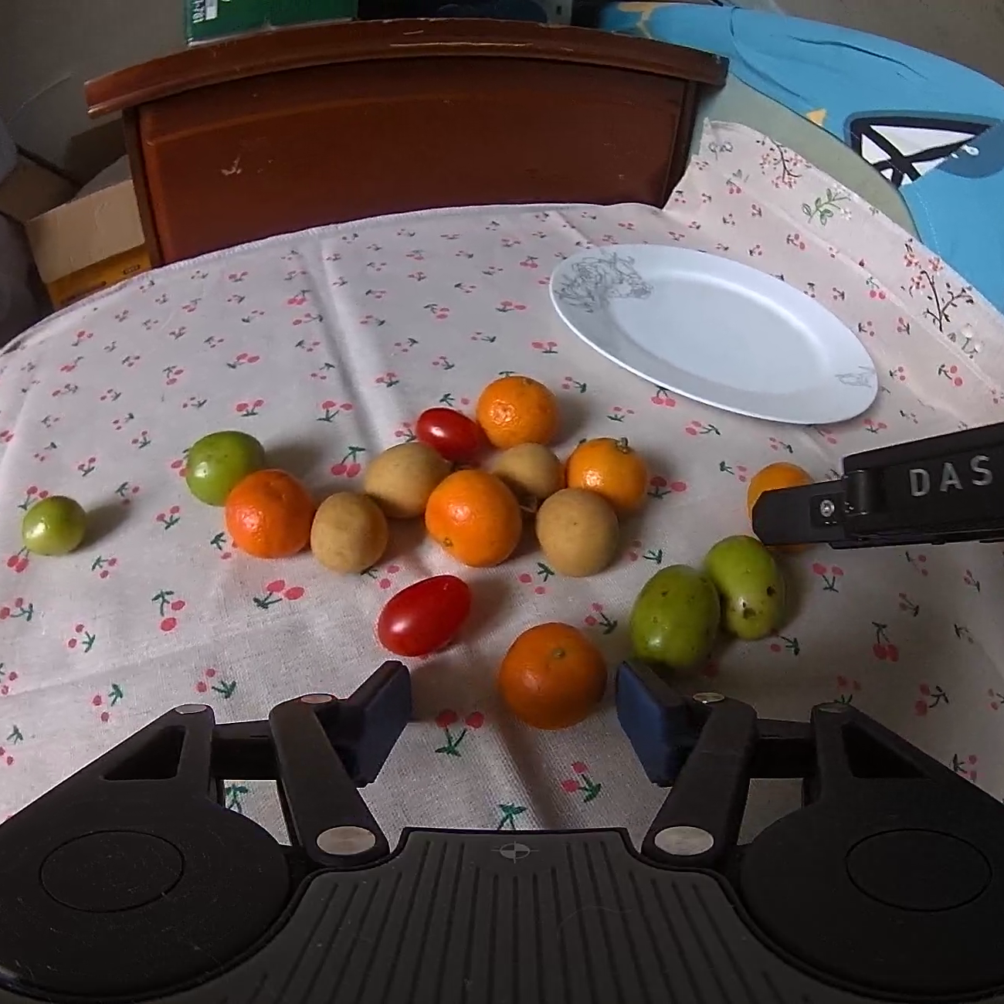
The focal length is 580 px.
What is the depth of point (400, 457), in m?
0.198
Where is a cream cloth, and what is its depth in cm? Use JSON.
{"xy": [283, 324], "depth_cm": 29.8}
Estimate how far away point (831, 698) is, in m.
0.171
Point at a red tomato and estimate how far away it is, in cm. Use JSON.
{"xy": [425, 615], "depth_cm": 16.8}
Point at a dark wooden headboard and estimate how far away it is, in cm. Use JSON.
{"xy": [407, 131], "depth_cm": 34.1}
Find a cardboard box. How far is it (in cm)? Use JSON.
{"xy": [83, 246], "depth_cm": 37.1}
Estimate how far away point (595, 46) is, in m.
0.316
